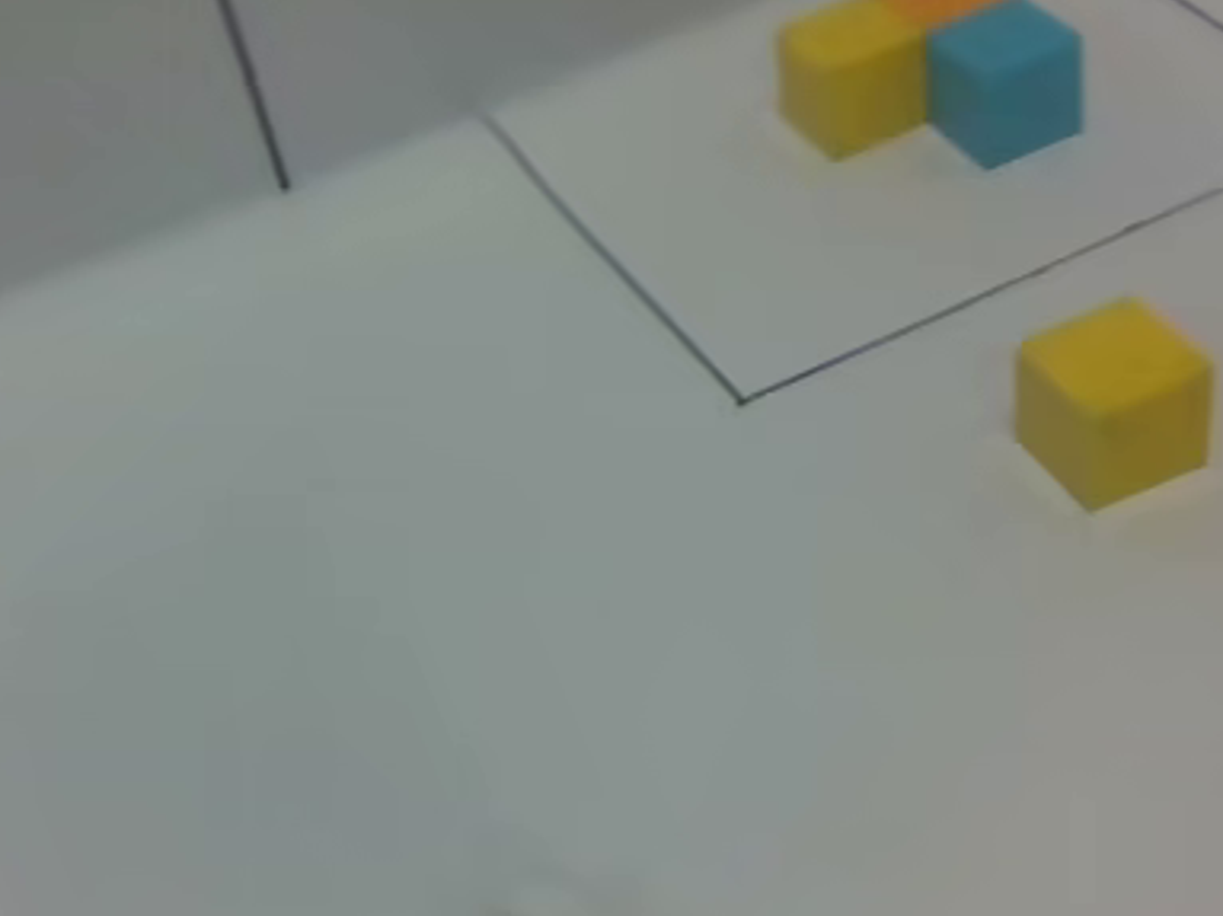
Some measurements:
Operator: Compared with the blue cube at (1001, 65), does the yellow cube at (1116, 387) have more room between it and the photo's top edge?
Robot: yes
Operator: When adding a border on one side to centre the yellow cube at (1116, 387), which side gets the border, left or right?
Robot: right
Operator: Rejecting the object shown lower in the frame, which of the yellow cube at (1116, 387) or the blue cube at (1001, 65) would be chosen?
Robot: the blue cube
